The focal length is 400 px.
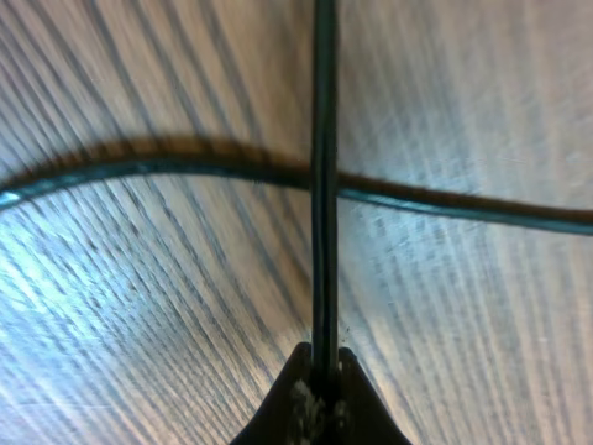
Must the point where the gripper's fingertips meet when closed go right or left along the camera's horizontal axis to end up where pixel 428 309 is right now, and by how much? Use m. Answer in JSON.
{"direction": "right", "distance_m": 0.031}

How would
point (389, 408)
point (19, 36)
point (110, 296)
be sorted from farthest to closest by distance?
1. point (389, 408)
2. point (110, 296)
3. point (19, 36)

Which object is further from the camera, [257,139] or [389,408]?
[389,408]

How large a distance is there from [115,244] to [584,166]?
123 mm

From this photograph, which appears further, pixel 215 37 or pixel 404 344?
pixel 404 344

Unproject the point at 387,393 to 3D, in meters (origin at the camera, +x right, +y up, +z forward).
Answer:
(0.029, -0.054, 0.125)

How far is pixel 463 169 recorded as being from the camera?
9.9 cm

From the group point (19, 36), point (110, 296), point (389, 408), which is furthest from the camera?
point (389, 408)

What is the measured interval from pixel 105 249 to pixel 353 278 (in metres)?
0.06

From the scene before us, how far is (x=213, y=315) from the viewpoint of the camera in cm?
11.1

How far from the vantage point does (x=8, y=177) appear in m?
0.09

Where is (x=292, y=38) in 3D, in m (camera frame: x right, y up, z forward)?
(-0.001, 0.039, 0.086)

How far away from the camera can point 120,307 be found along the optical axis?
10.7 cm

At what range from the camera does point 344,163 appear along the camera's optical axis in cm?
9.7

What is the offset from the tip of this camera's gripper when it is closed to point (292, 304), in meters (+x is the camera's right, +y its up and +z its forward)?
(-0.008, 0.012, 0.015)

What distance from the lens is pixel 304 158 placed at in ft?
0.31

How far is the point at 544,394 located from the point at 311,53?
134 millimetres

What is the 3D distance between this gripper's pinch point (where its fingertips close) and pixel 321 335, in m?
0.01

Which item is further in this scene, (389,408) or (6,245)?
(389,408)

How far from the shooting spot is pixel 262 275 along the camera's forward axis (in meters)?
0.11

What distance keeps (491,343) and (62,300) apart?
0.12 m

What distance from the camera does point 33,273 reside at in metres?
0.10

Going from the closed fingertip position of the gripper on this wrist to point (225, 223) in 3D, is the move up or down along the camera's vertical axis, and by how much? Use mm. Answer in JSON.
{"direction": "up", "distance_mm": 34}

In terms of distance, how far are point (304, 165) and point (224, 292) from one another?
0.04 metres

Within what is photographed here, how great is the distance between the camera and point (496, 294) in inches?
4.50

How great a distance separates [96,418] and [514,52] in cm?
14.8

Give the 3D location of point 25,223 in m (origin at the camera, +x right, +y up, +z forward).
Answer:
(-0.062, 0.000, 0.097)
